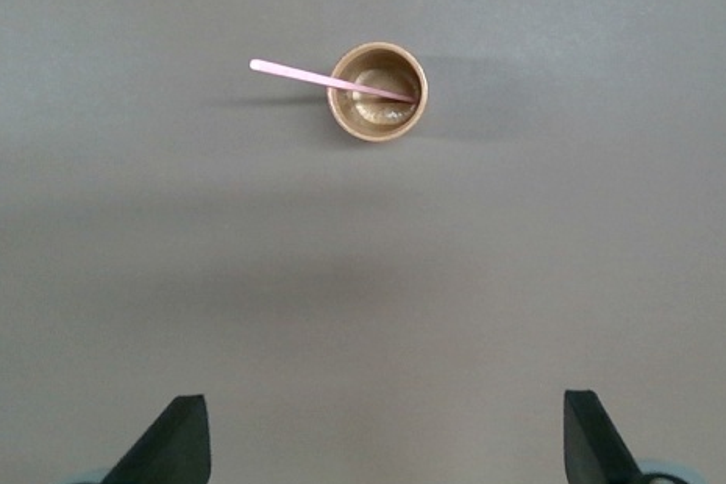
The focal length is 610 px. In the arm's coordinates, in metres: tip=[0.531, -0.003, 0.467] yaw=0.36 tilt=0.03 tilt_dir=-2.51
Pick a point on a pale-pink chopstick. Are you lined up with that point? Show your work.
Pale-pink chopstick: pixel (345, 86)
Where the gripper would land: (425, 185)
Offset right in the image ≈ -0.070 m
Offset up in the image ≈ 0.100 m
Image right, in the arm's axes = (cos(yaw), sin(yaw)) = (cos(0.36), sin(0.36)) = (0.936, 0.352)
Image up, in the arm's axes = (-sin(yaw), cos(yaw)) = (-0.352, 0.936)
Move = offset right × image right + offset up × image up = -0.070 × (0.936, 0.352) + 0.100 × (-0.352, 0.936) = (-0.101, 0.069) m
Goal = tip + move = (0.531, -0.003) + (-0.101, 0.069) = (0.430, 0.066) m
Length of the move = √((-0.101)² + 0.069²) = 0.122 m
Lined up (within 0.02 m)? 0.122 ≥ 0.02, so no
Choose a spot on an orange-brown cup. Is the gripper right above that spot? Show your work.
Orange-brown cup: pixel (377, 64)
Where the gripper would land: (425, 185)
Offset right in the image ≈ -0.042 m
Offset up in the image ≈ 0.121 m
Image right, in the arm's axes = (cos(yaw), sin(yaw)) = (cos(0.36), sin(0.36)) = (0.936, 0.352)
Image up, in the arm's axes = (-sin(yaw), cos(yaw)) = (-0.352, 0.936)
Move = offset right × image right + offset up × image up = -0.042 × (0.936, 0.352) + 0.121 × (-0.352, 0.936) = (-0.082, 0.098) m
Goal = tip + move = (0.531, -0.003) + (-0.082, 0.098) = (0.449, 0.095) m
Length of the move = √((-0.082)² + 0.098²) = 0.128 m
Lined up (within 0.02 m)? 0.128 ≥ 0.02, so no
